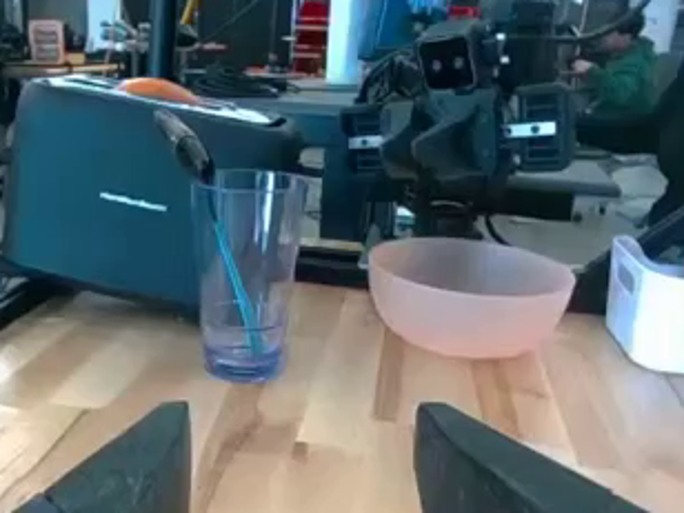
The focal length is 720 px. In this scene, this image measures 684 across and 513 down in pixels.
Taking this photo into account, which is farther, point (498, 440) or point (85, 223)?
point (85, 223)

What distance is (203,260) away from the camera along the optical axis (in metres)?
0.510

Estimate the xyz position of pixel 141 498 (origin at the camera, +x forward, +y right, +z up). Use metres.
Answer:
(0.070, -0.021, -0.025)

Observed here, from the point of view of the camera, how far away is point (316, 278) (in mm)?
762

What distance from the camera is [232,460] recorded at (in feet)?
1.383

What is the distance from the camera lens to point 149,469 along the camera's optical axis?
76mm

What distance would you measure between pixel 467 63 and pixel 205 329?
284mm

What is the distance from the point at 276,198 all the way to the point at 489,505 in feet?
1.379

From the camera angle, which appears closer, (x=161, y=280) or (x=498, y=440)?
(x=498, y=440)

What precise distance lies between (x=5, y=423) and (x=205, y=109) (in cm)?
29.2

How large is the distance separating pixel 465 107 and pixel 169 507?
50.6 cm

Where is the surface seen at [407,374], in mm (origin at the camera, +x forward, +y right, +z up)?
(558, 48, -91)

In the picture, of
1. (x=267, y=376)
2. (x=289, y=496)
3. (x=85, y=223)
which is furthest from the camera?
(x=85, y=223)

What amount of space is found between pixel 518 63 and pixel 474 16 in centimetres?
5.3

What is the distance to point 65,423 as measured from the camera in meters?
0.442

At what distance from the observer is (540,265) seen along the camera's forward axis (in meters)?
0.685

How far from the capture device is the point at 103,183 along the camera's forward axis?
57.8 cm

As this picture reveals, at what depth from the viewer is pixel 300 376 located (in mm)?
541

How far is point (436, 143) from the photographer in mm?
537

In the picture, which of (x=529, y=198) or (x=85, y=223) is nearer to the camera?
(x=85, y=223)

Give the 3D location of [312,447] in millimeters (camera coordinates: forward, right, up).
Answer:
(443, -19, -119)

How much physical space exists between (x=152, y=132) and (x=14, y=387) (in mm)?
225

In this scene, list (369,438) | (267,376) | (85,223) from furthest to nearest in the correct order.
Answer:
(85,223) → (267,376) → (369,438)
